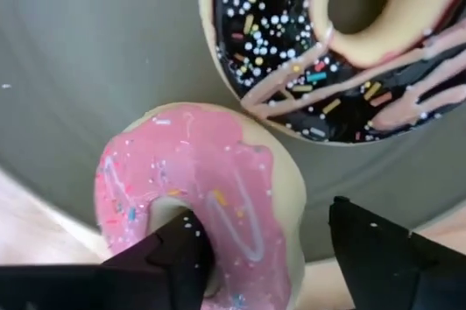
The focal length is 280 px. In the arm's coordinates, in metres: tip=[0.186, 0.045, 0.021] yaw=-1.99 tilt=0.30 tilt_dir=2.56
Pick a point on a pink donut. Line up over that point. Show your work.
Pink donut: at (195, 201)
Spot straight below the gripper: (272, 207)
Gap right in the picture ≈ -0.025 m
Gap up in the picture ≈ 0.019 m
Picture right, in the arm's axes = (cos(yaw), sin(yaw)) = (cos(-1.99), sin(-1.99)) = (-0.407, -0.913)
Picture up, in the arm's axes = (-sin(yaw), cos(yaw)) = (0.913, -0.407)
Move = gap right × picture right + gap up × picture up = -0.025 × (-0.407, -0.913) + 0.019 × (0.913, -0.407) = (0.028, 0.015) m
New position = tip + move = (0.186, 0.045) + (0.028, 0.015) = (0.214, 0.060) m
Length of the move = √(0.028² + 0.015²) = 0.032 m
Already lined up (within 0.02 m)? 0.032 ≥ 0.02, so no
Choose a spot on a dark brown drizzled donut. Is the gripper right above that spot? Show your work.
Dark brown drizzled donut: at (357, 65)
Spot straight below the gripper: (272, 207)
Gap right in the picture ≈ 0.018 m
Gap up in the picture ≈ 0.056 m
Picture right, in the arm's axes = (cos(yaw), sin(yaw)) = (cos(-1.99), sin(-1.99)) = (-0.407, -0.913)
Picture up, in the arm's axes = (-sin(yaw), cos(yaw)) = (0.913, -0.407)
Move = gap right × picture right + gap up × picture up = 0.018 × (-0.407, -0.913) + 0.056 × (0.913, -0.407) = (0.044, -0.039) m
New position = tip + move = (0.186, 0.045) + (0.044, -0.039) = (0.230, 0.006) m
Length of the move = √(0.044² + (-0.039)²) = 0.059 m
Lined up (within 0.02 m)? 0.059 ≥ 0.02, so no
